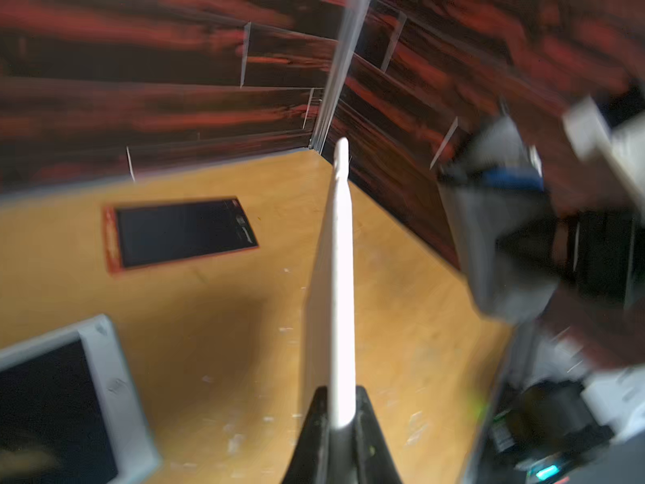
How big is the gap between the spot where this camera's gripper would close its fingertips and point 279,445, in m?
0.298

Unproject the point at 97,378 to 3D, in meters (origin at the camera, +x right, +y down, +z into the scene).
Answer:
(-0.257, 0.147, 0.321)

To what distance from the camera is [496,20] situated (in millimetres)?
489

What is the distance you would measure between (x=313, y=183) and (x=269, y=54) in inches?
11.25

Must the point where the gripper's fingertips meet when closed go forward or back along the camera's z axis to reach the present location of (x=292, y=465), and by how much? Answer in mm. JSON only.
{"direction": "back", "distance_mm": 33}

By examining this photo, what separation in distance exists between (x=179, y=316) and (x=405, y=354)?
36.3 centimetres

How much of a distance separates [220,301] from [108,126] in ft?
1.128

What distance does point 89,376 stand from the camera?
0.321 metres

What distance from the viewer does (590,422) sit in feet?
0.979

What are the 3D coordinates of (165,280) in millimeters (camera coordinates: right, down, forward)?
(-239, 55, 424)

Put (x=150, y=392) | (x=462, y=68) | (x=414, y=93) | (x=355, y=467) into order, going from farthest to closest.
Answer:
1. (x=414, y=93)
2. (x=462, y=68)
3. (x=150, y=392)
4. (x=355, y=467)

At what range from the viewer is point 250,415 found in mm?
338

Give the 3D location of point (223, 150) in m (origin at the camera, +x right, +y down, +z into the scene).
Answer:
(-0.238, -0.206, 0.669)

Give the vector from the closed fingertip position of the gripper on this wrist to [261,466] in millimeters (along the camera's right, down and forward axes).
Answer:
(-74, 188, 215)

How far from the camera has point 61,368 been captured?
0.318 meters

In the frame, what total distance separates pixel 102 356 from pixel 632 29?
0.841 m

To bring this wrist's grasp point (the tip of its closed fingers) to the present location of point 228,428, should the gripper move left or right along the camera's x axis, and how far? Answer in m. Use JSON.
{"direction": "left", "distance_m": 0.115}

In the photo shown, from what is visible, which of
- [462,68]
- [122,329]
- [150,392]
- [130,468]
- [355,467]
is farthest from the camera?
[462,68]

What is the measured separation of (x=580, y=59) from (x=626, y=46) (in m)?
0.052

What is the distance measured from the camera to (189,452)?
0.301m

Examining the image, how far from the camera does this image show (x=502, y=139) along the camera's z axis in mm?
276

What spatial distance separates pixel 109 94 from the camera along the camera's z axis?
1.489ft

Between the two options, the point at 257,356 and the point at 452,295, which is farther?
the point at 452,295

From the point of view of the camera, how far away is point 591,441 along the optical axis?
292mm

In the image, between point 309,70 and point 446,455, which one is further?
point 309,70

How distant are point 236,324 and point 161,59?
1.422 feet

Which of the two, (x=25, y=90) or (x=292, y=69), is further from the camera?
(x=292, y=69)
